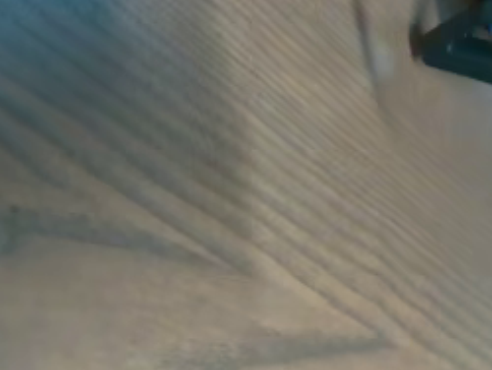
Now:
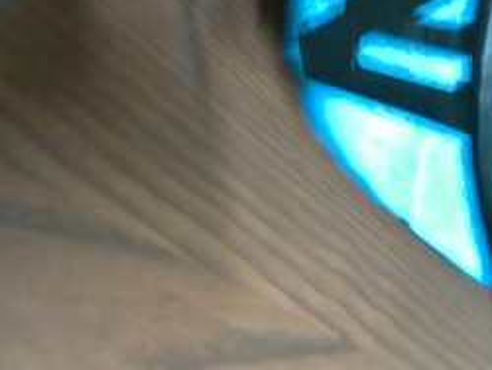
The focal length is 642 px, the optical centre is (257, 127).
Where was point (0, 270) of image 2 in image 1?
[34, 279]
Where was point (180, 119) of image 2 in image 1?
[204, 122]
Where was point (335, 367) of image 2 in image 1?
[372, 365]
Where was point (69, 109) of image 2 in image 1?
[94, 117]
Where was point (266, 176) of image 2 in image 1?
[293, 176]
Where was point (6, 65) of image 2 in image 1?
[31, 77]
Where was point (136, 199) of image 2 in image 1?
[164, 204]
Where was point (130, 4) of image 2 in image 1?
[150, 11]
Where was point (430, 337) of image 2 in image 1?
[467, 332]
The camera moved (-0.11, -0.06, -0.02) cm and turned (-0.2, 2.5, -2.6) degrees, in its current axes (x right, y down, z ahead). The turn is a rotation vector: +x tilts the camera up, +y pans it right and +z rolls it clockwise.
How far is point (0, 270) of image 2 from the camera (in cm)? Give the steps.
In image 1: (34, 279)
Lens distortion: small
With the camera's turn undone = (34, 279) rotated by (0.2, -2.5, 2.6) degrees = (-4, 268)
Disparity in x = -4 - 0 = -4 px, too small to triangulate
Estimated depth ≈ 17.5 cm
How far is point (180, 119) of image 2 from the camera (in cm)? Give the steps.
In image 1: (204, 122)
Lens distortion: small
With the camera's turn undone = (204, 122) rotated by (0.2, -2.5, 2.6) degrees = (176, 117)
Disparity in x = 176 - 180 = -4 px, too small to triangulate
Estimated depth ≈ 22.3 cm
